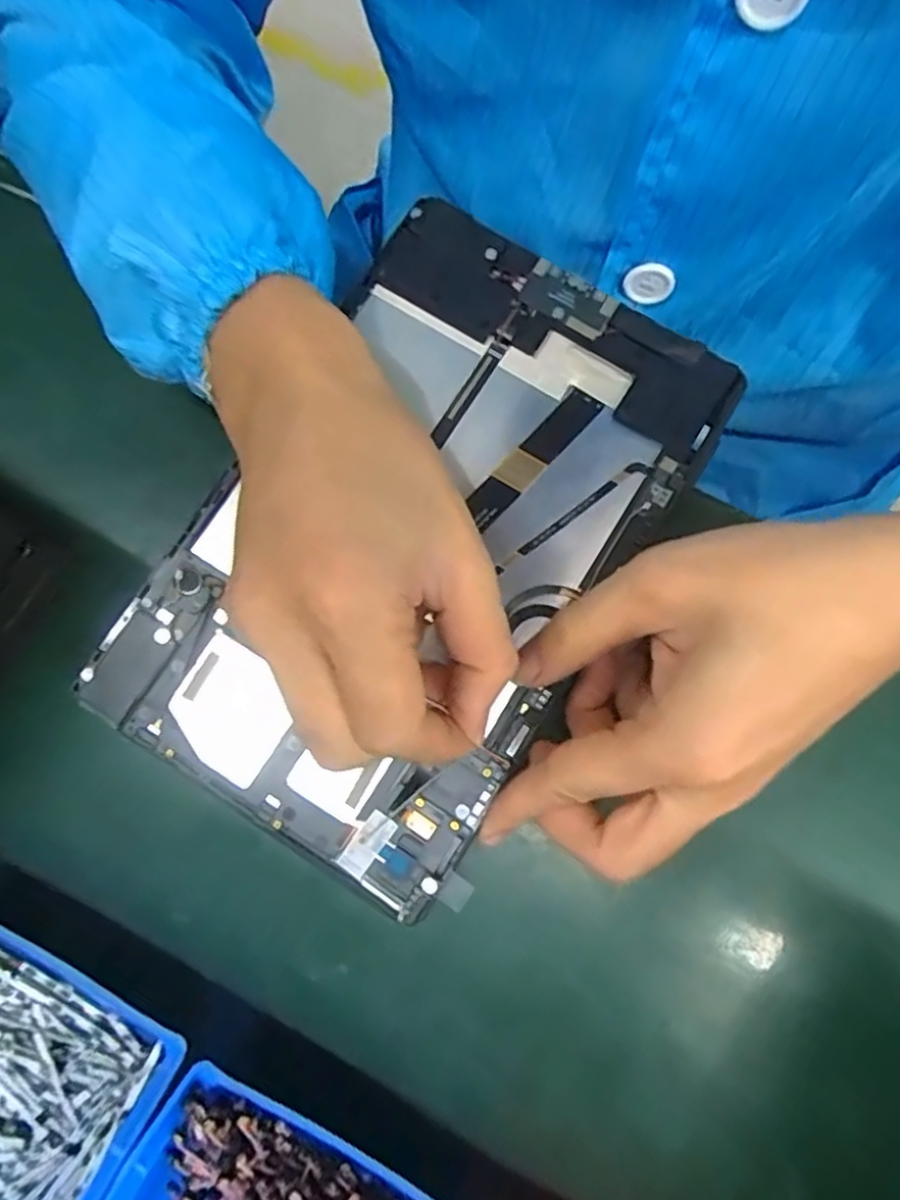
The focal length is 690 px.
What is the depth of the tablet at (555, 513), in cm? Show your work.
Edge pixels: (606, 296), (247, 816)
Real span ≈ 23.8 cm
Span in pixels = √((606 - 247)² + (816 - 296)²) = 632 px
Distance = focal length × real span / span in pixels = 690 × 23.8 / 632 = 26.0 cm
